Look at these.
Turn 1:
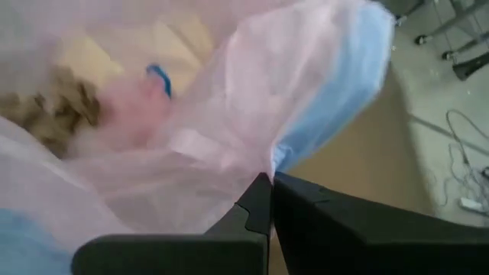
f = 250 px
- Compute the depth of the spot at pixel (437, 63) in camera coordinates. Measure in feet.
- 10.0 ft
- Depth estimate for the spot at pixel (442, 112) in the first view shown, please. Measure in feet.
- 8.5 ft
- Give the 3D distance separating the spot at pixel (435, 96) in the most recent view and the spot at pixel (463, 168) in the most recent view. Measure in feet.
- 2.7 ft
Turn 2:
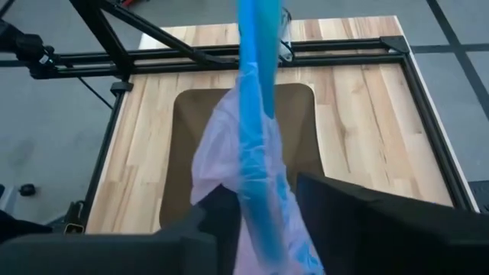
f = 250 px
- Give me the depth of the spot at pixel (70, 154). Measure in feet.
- 4.8 ft
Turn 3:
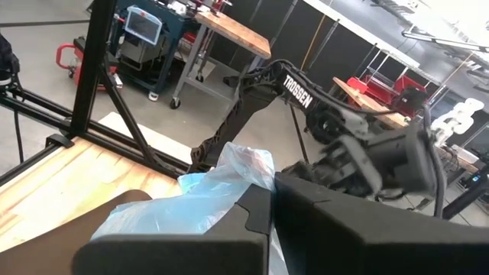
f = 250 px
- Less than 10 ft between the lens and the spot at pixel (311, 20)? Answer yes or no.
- no
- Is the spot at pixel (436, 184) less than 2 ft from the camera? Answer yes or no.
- yes
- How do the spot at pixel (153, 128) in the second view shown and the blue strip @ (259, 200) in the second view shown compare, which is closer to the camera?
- the blue strip @ (259, 200) in the second view shown
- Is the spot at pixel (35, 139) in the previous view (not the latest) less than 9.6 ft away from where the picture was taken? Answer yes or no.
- yes
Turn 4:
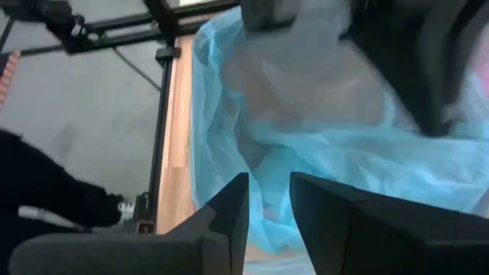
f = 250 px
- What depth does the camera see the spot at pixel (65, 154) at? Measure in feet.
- 4.8 ft
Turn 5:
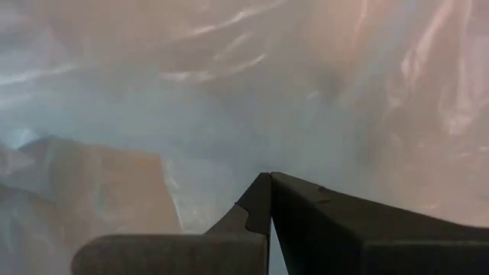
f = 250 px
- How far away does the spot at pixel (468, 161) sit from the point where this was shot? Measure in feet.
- 0.7 ft
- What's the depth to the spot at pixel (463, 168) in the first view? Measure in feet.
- 7.7 ft
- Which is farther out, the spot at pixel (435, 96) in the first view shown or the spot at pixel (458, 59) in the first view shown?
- the spot at pixel (458, 59) in the first view shown
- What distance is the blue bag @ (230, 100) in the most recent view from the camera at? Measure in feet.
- 0.8 ft
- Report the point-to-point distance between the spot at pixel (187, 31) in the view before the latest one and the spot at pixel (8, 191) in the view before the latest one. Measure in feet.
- 2.0 ft
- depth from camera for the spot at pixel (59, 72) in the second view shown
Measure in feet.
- 2.3 ft
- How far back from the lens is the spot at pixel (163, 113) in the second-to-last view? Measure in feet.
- 1.6 ft
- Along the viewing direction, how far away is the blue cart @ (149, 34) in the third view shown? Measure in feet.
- 7.5 ft
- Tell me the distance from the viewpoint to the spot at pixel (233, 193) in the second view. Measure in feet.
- 0.3 ft
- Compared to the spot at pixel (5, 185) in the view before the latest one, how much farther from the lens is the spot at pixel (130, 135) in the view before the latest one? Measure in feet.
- 2.6 ft
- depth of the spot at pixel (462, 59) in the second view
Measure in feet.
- 5.3 ft
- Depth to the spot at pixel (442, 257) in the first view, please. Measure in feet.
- 0.1 ft
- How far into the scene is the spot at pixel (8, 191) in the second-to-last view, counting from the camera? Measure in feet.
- 2.1 ft
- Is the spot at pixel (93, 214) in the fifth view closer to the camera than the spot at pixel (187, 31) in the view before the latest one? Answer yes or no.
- yes
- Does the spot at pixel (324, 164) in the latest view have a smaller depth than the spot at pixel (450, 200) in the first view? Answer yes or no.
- yes
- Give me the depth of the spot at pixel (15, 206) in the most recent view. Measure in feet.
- 0.8 ft
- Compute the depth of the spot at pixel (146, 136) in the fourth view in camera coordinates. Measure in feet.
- 4.5 ft
